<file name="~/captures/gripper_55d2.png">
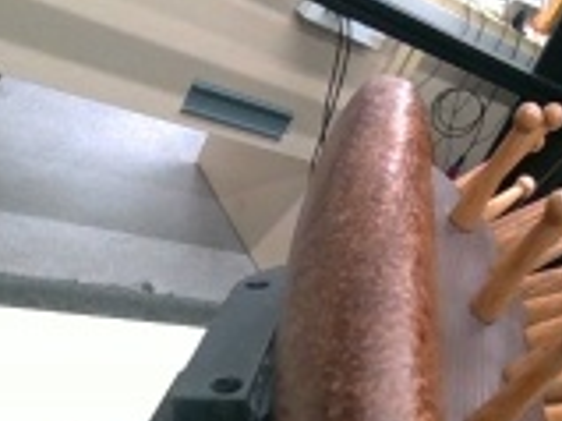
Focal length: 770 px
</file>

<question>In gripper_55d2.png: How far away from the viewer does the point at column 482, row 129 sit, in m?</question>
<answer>1.63</answer>
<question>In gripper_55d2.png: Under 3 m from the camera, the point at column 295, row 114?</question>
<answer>Yes</answer>
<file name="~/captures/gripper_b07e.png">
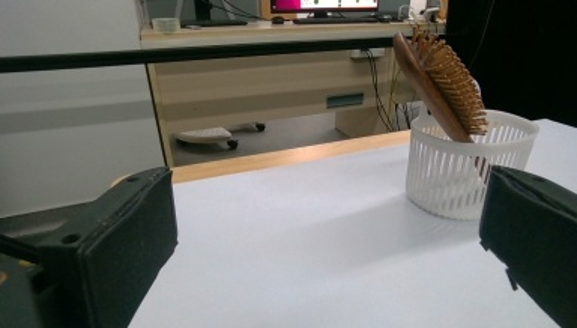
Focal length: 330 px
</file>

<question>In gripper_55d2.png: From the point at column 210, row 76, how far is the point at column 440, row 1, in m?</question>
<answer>0.45</answer>
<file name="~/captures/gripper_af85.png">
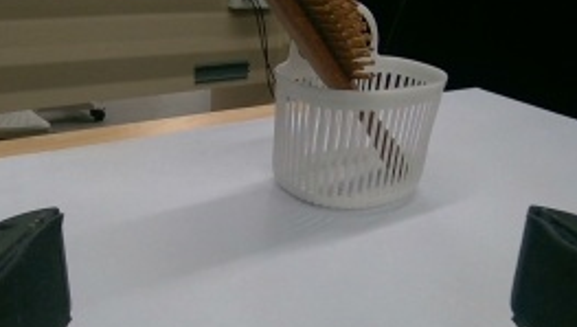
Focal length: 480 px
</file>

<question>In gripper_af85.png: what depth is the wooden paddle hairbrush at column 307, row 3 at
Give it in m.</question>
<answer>0.28</answer>
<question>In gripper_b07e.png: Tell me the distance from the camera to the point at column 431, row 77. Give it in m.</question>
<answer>0.27</answer>
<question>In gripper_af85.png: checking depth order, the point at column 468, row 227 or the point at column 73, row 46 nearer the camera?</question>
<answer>point at column 468, row 227</answer>
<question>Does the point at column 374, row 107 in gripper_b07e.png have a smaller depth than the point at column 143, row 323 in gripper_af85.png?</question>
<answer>No</answer>
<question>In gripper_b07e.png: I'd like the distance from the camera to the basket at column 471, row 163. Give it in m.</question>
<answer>0.31</answer>
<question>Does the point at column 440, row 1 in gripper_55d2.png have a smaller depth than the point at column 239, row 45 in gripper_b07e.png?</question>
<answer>No</answer>
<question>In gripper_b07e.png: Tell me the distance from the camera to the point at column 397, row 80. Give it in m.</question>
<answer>1.71</answer>
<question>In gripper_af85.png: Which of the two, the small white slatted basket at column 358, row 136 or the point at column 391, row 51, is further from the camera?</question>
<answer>point at column 391, row 51</answer>
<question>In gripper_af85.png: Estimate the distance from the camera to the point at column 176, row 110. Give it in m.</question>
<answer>2.29</answer>
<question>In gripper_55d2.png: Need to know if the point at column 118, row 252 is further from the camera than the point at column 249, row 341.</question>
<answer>Yes</answer>
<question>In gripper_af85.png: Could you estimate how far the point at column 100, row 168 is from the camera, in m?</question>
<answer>0.39</answer>
